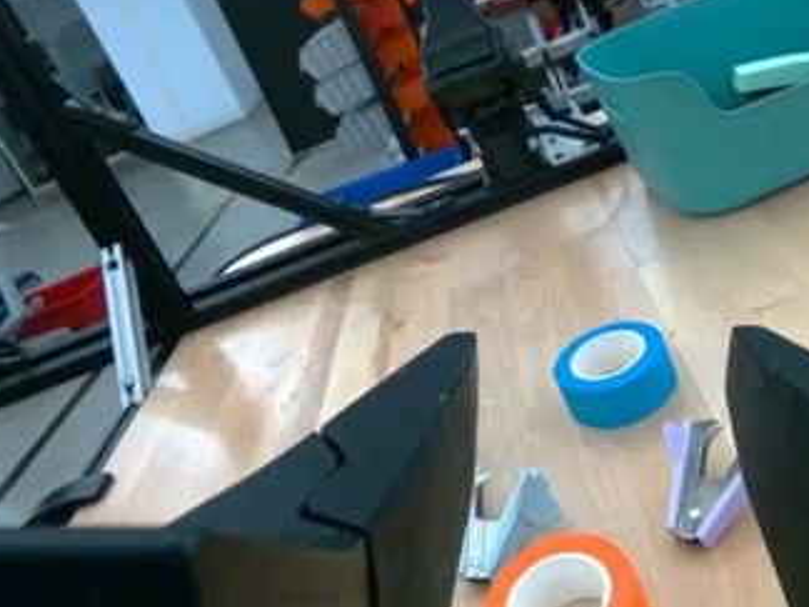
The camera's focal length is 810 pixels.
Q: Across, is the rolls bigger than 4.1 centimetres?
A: yes
